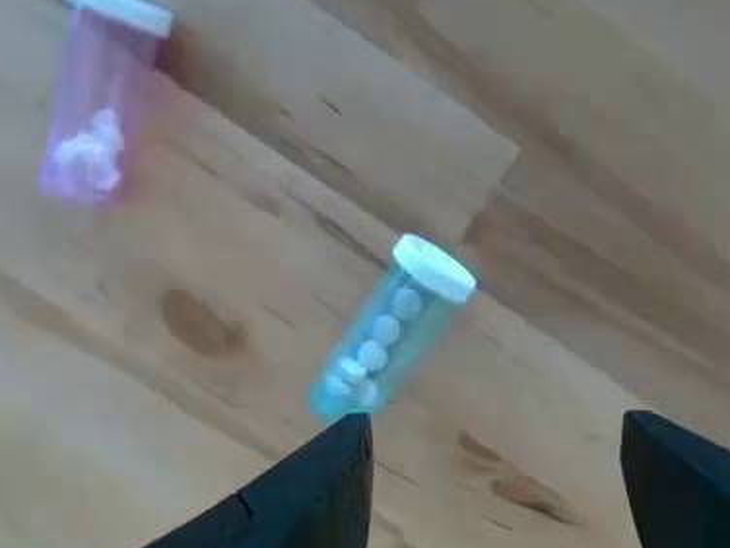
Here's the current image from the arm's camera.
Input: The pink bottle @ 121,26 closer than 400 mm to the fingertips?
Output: yes
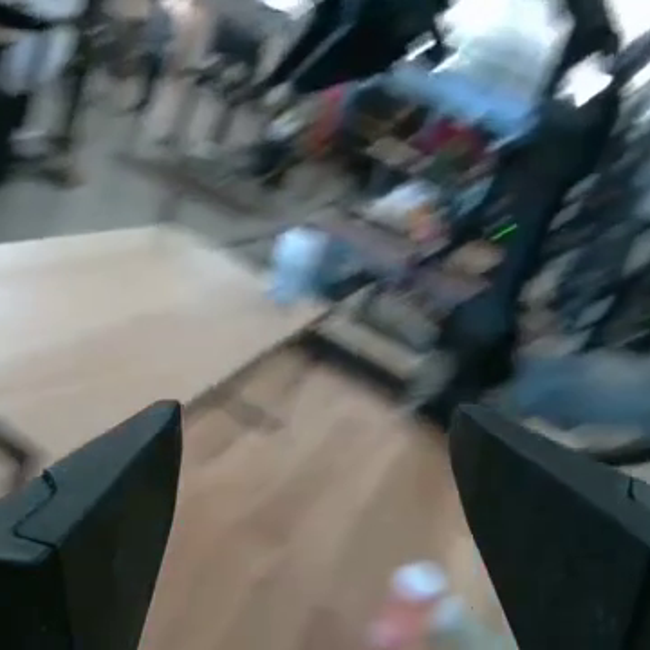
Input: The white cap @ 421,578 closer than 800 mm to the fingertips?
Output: yes
